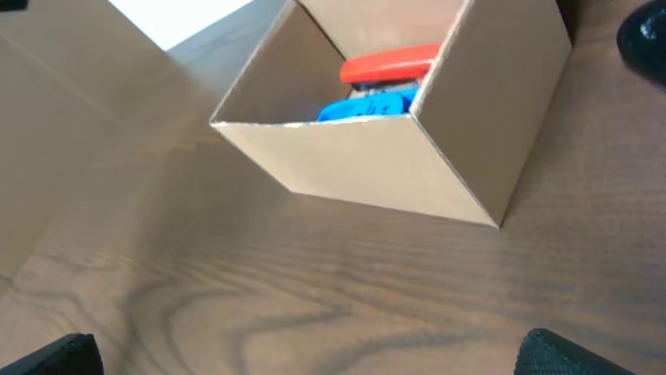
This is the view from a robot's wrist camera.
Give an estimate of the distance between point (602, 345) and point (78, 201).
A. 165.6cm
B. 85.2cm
B. 85.2cm
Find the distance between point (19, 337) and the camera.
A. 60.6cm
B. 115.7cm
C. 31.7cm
A. 60.6cm
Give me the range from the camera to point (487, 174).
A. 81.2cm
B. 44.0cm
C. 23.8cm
C. 23.8cm
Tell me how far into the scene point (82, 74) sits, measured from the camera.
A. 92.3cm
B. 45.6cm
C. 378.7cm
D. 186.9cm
A. 92.3cm
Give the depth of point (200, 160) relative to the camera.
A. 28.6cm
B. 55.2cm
B. 55.2cm
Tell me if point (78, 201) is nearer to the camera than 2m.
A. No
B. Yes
B. Yes
